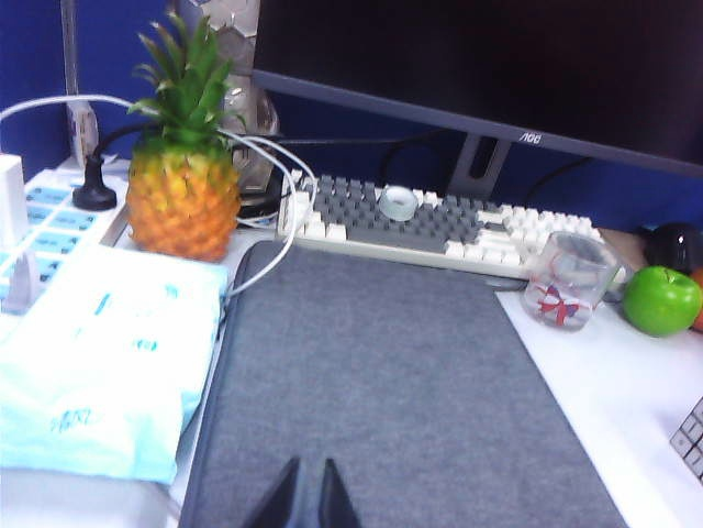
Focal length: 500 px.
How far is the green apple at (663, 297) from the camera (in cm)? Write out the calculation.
Physical size ≈ 7.8 cm
Endpoints: (646, 332), (676, 272)
Size in the image = √((676 − 646)² + (332 − 272)²) = 67 px
Distance from the camera = focal length × physical size / size in the image = 500 × 7.8 / 67 = 58.2 cm
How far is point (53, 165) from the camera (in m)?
0.57
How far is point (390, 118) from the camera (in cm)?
66.9
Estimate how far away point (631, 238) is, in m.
0.78
